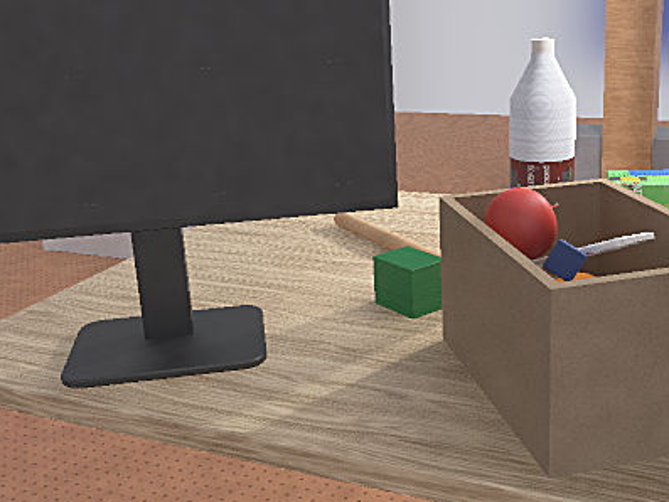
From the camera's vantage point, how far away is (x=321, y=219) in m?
1.506

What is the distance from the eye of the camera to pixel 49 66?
0.932 metres

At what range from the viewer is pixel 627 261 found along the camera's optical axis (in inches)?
36.97

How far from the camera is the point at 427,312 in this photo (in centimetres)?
108.3

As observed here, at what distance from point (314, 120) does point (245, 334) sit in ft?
0.862

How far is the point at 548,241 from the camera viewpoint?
864 mm

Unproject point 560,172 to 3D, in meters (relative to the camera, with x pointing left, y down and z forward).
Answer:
(-0.301, -0.104, 1.154)

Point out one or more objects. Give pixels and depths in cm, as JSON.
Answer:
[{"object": "block", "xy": [565, 260], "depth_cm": 80.9}, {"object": "monitor", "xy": [120, 88], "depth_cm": 94.6}]

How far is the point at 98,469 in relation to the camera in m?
2.005

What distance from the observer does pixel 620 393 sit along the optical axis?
2.370 ft

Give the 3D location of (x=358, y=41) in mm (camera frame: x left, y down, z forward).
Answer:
(-26, -229, 957)

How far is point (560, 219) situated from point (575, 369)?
313 millimetres

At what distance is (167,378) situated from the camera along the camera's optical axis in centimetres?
96.9
